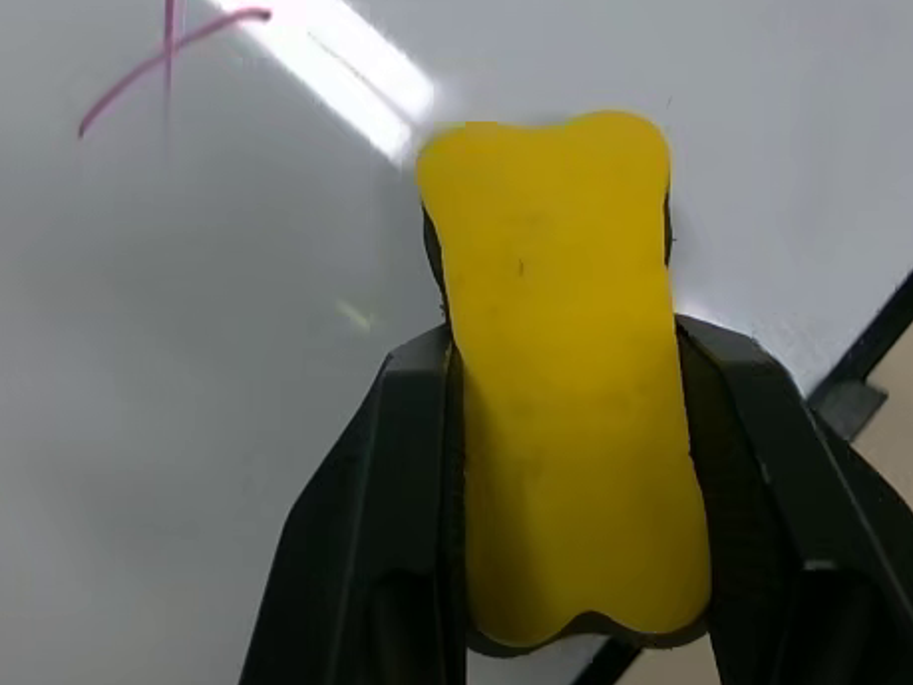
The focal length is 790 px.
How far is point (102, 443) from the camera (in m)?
0.123
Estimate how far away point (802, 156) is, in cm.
12.2
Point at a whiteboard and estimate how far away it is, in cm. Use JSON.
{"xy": [102, 403], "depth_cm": 12.4}
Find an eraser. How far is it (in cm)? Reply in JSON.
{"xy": [561, 441], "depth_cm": 8.4}
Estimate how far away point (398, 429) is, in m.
0.073
